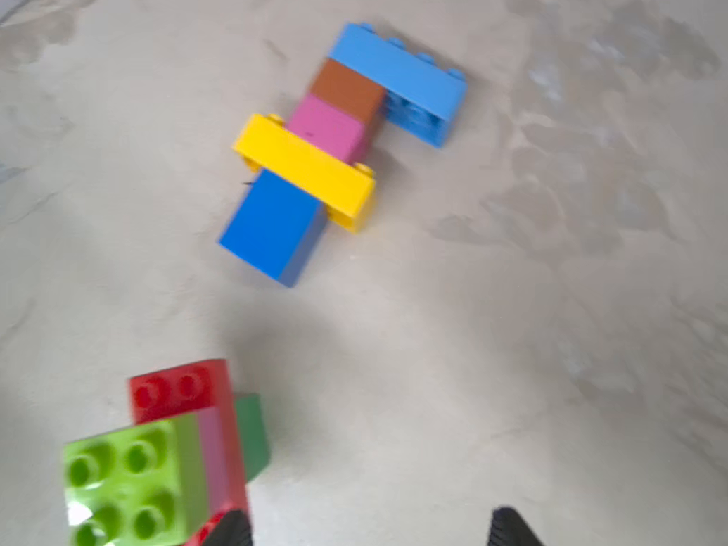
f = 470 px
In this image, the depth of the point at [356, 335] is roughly 9.3 in.
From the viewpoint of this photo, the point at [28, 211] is 10.0 in away.
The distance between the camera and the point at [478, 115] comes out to 9.9 in.
